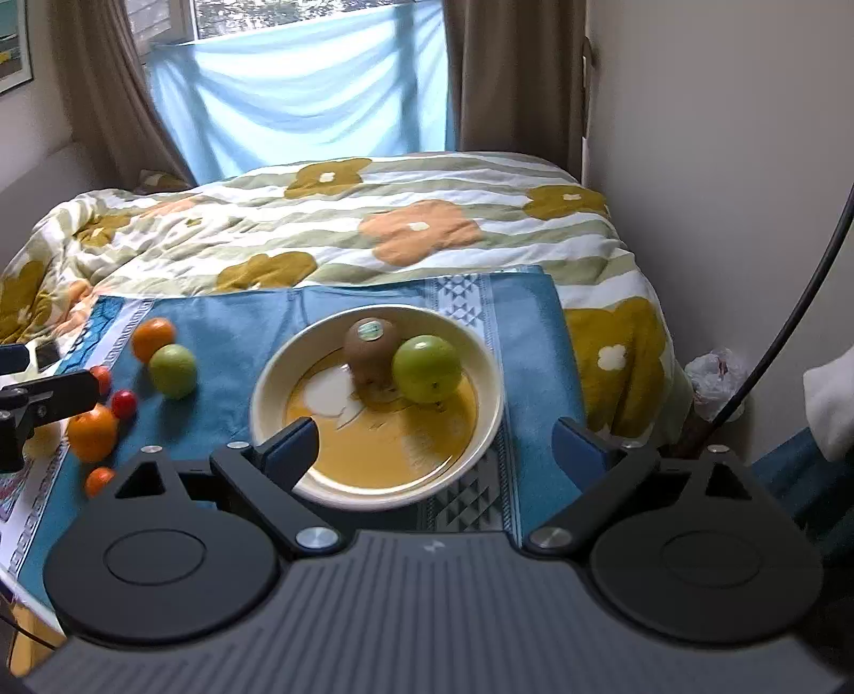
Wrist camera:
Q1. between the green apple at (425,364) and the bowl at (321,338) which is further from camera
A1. bowl

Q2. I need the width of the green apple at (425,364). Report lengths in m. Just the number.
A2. 0.053

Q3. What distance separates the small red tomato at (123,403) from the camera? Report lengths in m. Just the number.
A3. 0.311

